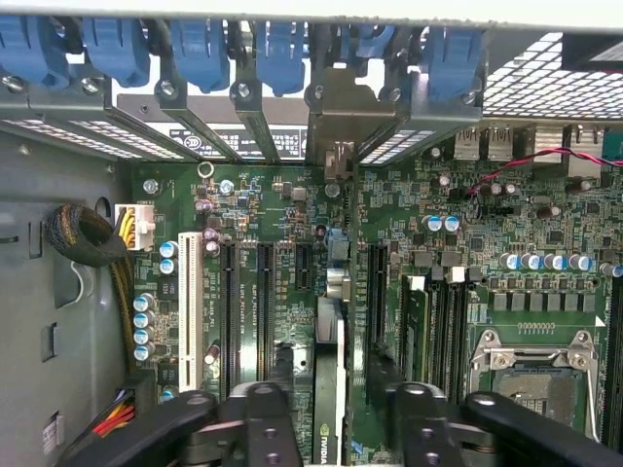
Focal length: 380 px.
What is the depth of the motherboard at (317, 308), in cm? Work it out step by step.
Real size ~ 27.3 cm
Edge pixels: (135, 311), (614, 304)
Size in pixels = sqrt((614 - 135)**2 + (311 - 304)**2) = 479 px
Distance from the camera = focal length * real size / size in pixels = 380 * 27.3 / 479 = 21.7 cm
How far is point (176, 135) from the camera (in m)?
0.14
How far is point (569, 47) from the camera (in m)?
0.09
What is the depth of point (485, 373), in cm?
22.1
